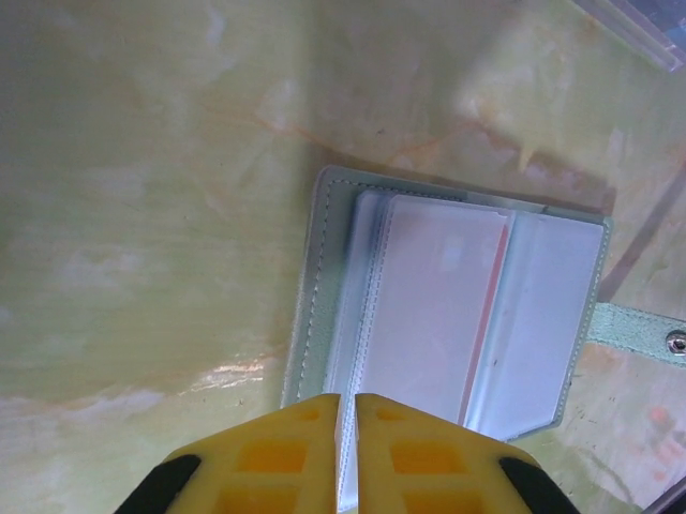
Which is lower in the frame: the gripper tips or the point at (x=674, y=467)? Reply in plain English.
In the frame, the point at (x=674, y=467) appears lower than the gripper tips.
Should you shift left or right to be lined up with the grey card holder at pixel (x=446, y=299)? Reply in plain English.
Looks like right.
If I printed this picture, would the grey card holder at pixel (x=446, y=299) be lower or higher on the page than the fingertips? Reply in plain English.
In the picture, the grey card holder at pixel (x=446, y=299) appears higher than the fingertips.
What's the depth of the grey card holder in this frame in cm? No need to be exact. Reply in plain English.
13 centimeters.
